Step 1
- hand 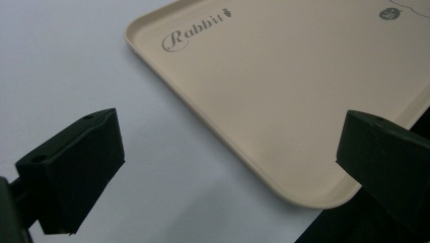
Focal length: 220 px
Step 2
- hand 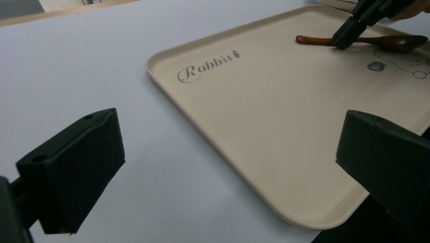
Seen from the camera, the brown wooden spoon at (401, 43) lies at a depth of 31.3 cm.
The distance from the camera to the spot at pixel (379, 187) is 7.5 cm.
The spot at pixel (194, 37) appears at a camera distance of 34.6 cm.
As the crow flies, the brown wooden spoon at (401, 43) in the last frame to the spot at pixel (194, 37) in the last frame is 30.2 cm.
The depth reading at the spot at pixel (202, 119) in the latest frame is 22.3 cm.
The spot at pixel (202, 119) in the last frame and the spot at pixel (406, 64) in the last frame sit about 30.0 cm from each other.
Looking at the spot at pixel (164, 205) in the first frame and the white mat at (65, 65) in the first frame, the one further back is the white mat at (65, 65) in the first frame.
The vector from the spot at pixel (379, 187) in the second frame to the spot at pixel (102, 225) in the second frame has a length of 16.5 cm.
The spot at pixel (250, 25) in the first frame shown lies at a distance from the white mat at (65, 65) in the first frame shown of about 20.6 cm.
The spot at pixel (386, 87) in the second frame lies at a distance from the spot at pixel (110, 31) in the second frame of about 40.6 cm.
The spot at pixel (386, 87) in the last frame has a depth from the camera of 26.8 cm.
